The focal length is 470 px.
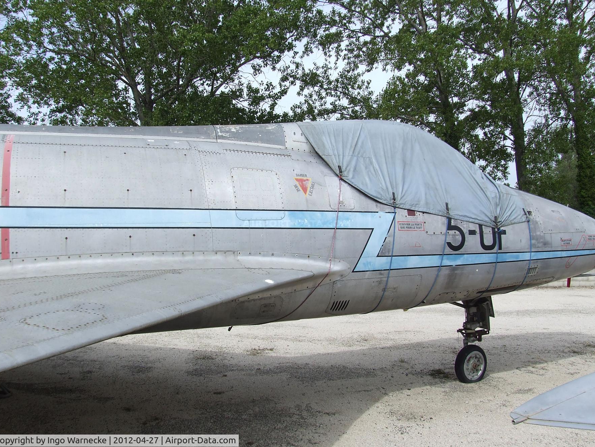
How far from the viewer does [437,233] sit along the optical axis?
621cm

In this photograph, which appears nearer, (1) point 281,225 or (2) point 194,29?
(1) point 281,225

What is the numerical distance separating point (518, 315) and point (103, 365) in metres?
10.7

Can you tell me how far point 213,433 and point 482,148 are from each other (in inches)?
827

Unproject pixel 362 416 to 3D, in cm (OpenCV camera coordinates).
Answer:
(82, 241, 585)

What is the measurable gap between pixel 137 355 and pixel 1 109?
60.3ft

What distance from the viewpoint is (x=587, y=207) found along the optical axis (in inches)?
972

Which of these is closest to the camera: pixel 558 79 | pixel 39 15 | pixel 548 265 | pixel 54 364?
pixel 548 265

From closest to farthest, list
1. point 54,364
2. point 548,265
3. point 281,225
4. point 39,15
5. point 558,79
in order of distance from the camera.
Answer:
point 281,225 < point 548,265 < point 54,364 < point 39,15 < point 558,79

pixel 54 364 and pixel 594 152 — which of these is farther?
pixel 594 152

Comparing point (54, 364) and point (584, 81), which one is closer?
point (54, 364)

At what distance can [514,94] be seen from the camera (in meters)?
24.2

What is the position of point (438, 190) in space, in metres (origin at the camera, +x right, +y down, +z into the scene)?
(1.96, -0.46, 6.46)

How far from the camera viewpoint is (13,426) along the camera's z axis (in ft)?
18.0

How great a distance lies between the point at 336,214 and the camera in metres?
5.61

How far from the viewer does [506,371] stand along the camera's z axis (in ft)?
26.1

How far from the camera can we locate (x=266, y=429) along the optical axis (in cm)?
539

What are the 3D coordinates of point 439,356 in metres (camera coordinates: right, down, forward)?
(2.70, 2.53, 8.88)

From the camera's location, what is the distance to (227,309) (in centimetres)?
509

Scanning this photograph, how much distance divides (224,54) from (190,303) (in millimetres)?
17990

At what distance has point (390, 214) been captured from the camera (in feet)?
19.4

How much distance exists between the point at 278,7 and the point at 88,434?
19329mm

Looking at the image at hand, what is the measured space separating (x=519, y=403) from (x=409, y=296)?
6.85 ft
